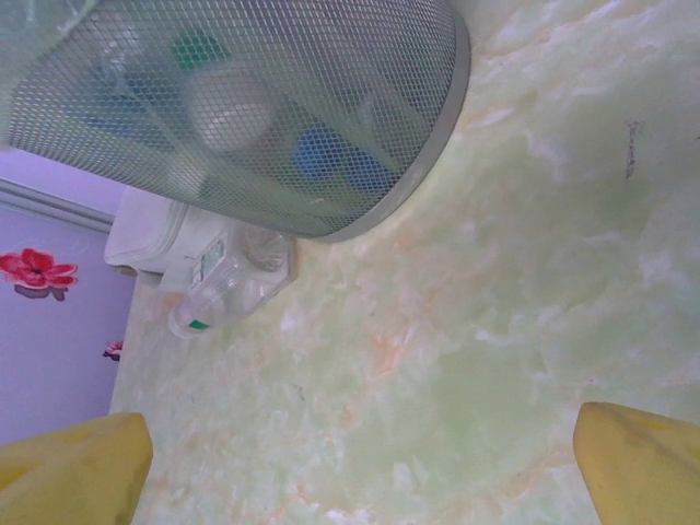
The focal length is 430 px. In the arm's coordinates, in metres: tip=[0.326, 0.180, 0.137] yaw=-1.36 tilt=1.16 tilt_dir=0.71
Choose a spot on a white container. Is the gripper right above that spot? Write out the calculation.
White container: pixel (159, 232)
Where the gripper would land: (594, 453)
Offset right in the image ~ -0.278 m
Offset up in the image ~ 0.197 m
Image right, in the arm's axes = (cos(yaw), sin(yaw)) = (cos(-1.36), sin(-1.36)) = (0.209, -0.978)
Image up, in the arm's axes = (-sin(yaw), cos(yaw)) = (0.978, 0.209)
Move = offset right * image right + offset up * image up = -0.278 * (0.209, -0.978) + 0.197 * (0.978, 0.209) = (0.135, 0.313) m
Goal = tip + move = (0.326, 0.180) + (0.135, 0.313) = (0.461, 0.493) m
Length of the move = sqrt(0.135**2 + 0.313**2) = 0.341 m
Lined up (within 0.02 m)? 0.341 >= 0.02, so no
